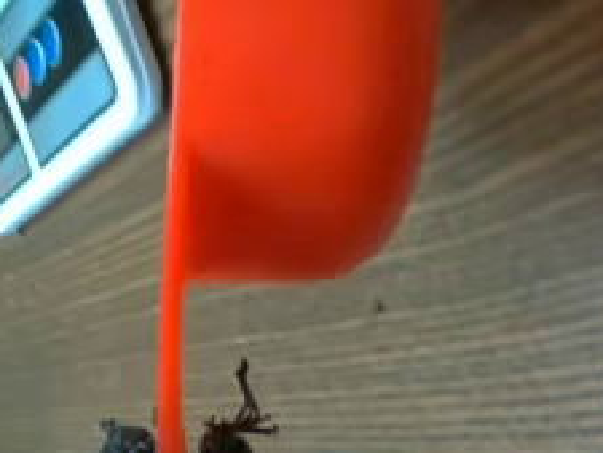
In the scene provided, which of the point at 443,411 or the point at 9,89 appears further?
the point at 9,89

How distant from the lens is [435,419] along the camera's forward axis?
0.634 feet

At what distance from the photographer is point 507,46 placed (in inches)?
6.48

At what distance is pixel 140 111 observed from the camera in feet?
0.81

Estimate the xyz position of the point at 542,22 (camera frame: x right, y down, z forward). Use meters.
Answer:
(0.043, -0.037, 0.159)

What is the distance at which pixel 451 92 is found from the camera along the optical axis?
176 mm

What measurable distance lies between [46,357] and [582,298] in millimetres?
248

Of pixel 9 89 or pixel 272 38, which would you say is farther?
pixel 9 89

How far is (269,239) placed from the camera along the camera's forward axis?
0.10 meters

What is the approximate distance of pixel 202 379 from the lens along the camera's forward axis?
10.33 inches

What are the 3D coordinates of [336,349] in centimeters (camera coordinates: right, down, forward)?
(0.8, 2.9, 21.4)

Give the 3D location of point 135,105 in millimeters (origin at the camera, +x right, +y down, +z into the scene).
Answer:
(-48, -35, 245)

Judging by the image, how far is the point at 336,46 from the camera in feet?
0.32

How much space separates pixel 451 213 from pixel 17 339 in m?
0.26

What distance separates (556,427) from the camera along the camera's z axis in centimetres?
17.0

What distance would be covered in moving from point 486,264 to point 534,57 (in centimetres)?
4.1

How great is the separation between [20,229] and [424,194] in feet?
0.73

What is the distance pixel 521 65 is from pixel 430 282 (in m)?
0.05

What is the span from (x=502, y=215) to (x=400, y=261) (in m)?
0.03

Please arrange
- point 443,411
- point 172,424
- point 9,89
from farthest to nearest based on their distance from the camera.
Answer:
point 9,89 → point 443,411 → point 172,424

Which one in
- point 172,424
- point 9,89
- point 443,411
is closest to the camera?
point 172,424

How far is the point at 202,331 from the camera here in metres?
0.26
